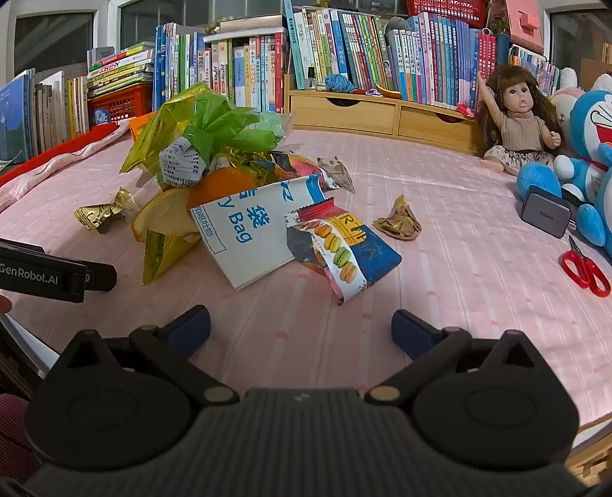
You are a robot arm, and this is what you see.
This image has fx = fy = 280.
**How far is the small crushed brown wrapper at <400, 224> from me, looking through this camera?**
about 21.9 cm

**Can you tell if the brown-haired doll at <516, 122> is more than 20 cm away from the camera?**
yes

**At what distance from the camera does the torn macaron-printed foil packet at <340, 249> appear?**
about 16.6 cm

**Is the spot at <254, 320> farther from the camera than the spot at <263, 62>, or is it the other way around?**
the spot at <263, 62>

**What's the camera's distance to the spot at <480, 132>?**
about 49.0 cm

**how far away is the spot at <207, 287> from the camera in this shot**
about 17.2 cm

